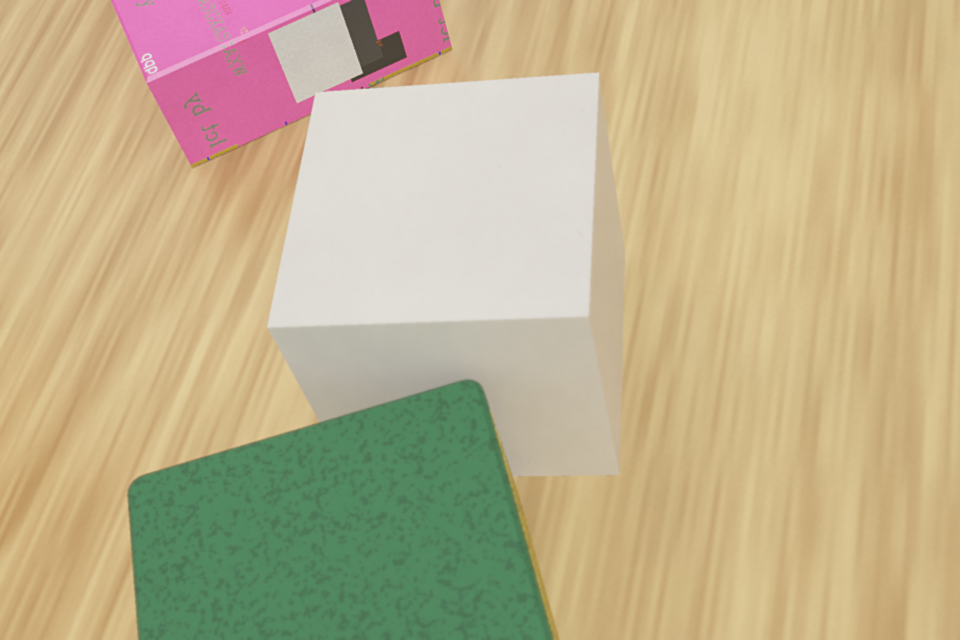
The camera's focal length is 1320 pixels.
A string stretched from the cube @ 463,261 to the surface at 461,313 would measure 1.0cm.
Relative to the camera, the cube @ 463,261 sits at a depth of 21.5cm.
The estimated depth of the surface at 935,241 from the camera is 26.3cm.
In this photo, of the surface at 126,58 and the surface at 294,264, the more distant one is the surface at 126,58.
